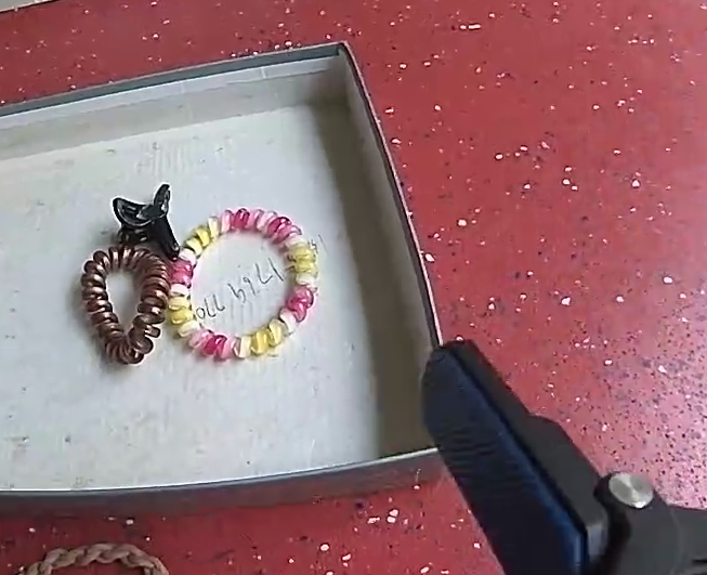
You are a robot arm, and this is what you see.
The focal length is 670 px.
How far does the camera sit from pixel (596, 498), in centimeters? 8.2
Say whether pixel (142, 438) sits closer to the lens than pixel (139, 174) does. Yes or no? yes
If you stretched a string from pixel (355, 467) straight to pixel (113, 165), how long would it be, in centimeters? 21.1
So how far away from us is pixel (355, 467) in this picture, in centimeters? 20.2
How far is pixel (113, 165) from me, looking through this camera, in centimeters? 32.3
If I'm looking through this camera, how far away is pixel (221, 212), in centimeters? 30.2
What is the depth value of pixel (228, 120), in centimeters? 33.8
